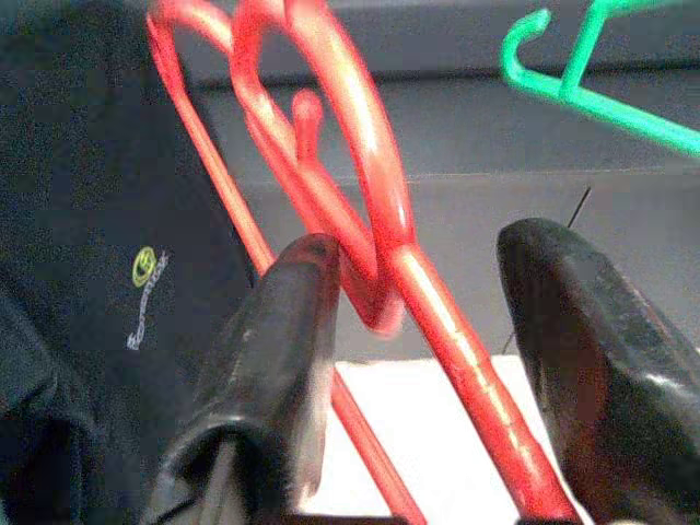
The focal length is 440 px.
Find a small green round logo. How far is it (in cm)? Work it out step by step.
Position in the image: (144, 263)
Edge pixels: (134, 284), (152, 248)
Span in pixels = sqrt((152 - 134)^2 + (284 - 248)^2) = 40 px
Real span ≈ 2.5 cm
Distance = focal length * real span / span in pixels = 440 * 2.5 / 40 = 27.5 cm
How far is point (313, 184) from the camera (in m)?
0.116
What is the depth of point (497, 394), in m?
0.071
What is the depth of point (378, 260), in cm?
8.7
